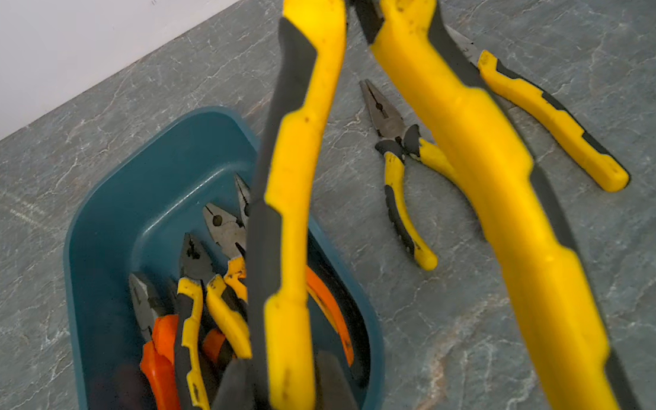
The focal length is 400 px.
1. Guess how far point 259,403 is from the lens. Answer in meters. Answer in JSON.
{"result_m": 0.070}
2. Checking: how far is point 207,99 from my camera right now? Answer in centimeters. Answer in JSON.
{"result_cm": 40.6}
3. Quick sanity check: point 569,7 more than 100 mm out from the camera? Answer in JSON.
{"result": true}
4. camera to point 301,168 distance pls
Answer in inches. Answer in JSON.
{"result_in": 2.9}
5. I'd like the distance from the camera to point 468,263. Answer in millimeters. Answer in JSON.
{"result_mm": 263}
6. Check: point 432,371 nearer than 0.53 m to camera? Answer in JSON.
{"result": true}
